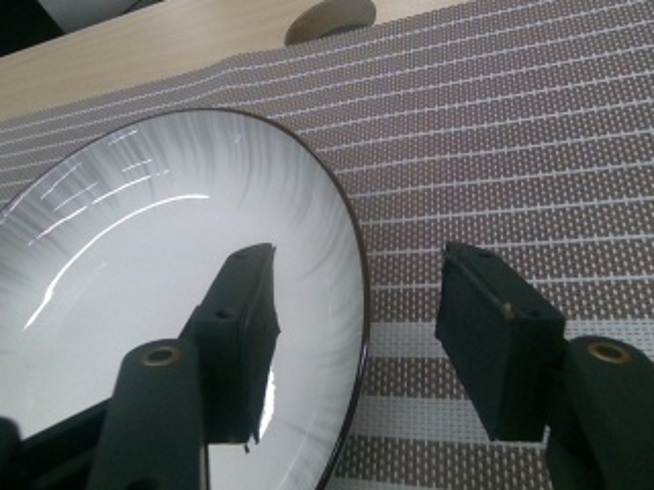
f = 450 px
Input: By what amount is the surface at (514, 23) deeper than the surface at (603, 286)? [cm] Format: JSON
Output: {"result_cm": 6.2}
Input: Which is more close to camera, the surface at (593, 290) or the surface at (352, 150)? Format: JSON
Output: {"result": "surface at (593, 290)"}
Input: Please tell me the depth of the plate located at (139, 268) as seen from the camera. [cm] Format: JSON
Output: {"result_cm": 18.7}
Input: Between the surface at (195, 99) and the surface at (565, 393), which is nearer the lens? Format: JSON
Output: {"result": "surface at (565, 393)"}
